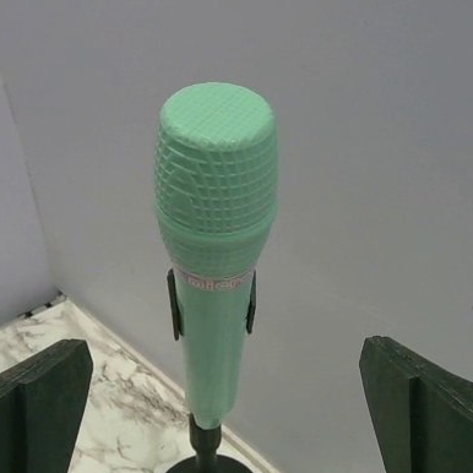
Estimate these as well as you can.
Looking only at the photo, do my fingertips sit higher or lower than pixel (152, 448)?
higher
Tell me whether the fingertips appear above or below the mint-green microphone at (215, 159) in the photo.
below
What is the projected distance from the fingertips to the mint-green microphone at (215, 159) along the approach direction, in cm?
3.9 cm
